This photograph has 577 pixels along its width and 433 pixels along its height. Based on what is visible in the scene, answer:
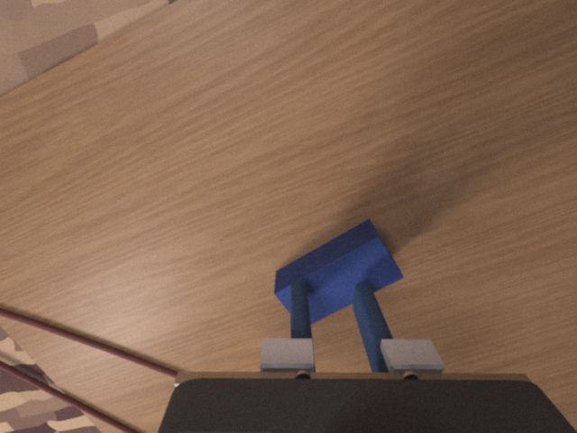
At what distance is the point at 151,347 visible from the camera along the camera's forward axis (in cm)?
22.0

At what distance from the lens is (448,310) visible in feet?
0.67

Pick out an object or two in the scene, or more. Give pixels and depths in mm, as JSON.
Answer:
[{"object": "block", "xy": [339, 271], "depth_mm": 169}]

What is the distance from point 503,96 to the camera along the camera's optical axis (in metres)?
0.16

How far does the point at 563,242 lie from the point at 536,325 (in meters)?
0.06

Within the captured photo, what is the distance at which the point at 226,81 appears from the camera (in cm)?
15.7

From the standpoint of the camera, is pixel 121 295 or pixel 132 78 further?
pixel 121 295

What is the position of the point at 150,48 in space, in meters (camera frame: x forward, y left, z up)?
(0.152, 0.063, 0.076)

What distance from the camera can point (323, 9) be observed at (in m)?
0.14

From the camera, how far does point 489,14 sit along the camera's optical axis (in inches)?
5.70

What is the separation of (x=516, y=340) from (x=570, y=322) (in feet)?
0.11

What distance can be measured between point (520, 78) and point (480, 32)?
0.03 meters

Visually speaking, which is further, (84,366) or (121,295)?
(84,366)

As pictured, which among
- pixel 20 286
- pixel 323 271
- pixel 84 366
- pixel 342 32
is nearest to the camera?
pixel 342 32

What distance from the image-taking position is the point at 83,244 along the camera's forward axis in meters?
0.19

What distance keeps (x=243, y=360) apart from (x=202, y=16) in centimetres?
19.9

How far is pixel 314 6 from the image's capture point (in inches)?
5.69

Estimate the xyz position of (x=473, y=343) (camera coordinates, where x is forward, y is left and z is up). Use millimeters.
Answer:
(214, -119, -81)
